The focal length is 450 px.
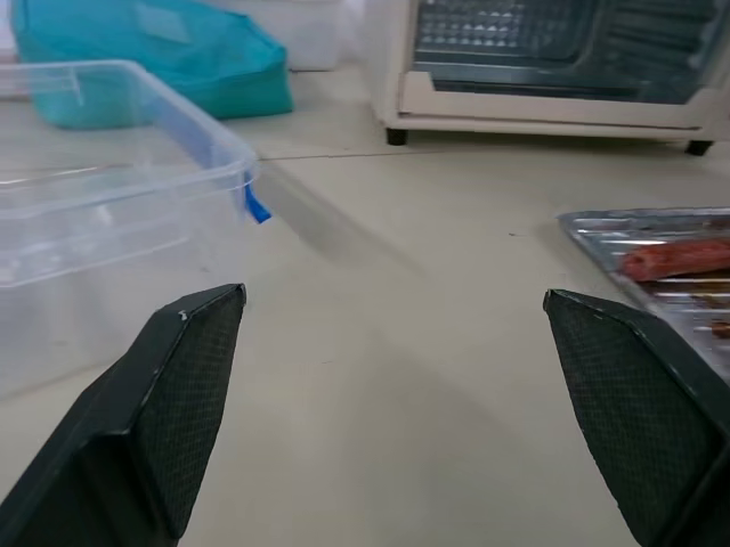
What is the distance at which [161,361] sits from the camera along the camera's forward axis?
64 mm

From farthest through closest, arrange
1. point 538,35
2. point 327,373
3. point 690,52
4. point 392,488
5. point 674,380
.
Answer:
point 538,35 > point 690,52 > point 327,373 > point 392,488 > point 674,380

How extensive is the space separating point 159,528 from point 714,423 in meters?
0.076

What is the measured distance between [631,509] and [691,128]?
394mm

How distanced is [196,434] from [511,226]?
22.3 centimetres

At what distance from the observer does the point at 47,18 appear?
343 millimetres

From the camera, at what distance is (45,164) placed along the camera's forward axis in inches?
11.35

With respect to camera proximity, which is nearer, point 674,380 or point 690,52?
point 674,380

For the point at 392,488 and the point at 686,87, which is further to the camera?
the point at 686,87

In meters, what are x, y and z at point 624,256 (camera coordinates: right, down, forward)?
(0.129, -0.009, 0.219)

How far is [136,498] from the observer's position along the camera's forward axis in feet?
0.196

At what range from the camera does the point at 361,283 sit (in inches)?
8.07

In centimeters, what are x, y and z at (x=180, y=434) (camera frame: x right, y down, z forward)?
(-2.8, 2.4, 6.8)

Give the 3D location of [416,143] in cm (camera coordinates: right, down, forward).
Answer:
(4.5, -11.0, 37.1)

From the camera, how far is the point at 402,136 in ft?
1.176

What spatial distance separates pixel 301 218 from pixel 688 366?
8.22 inches

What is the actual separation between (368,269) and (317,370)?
0.070 m

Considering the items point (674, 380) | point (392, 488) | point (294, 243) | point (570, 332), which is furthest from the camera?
point (294, 243)

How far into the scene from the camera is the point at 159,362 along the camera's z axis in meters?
0.064

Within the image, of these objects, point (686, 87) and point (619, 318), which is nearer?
point (619, 318)

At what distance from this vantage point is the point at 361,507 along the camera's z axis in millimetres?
117

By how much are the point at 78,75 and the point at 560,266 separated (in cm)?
29.9

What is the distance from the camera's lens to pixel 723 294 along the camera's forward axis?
0.209 meters
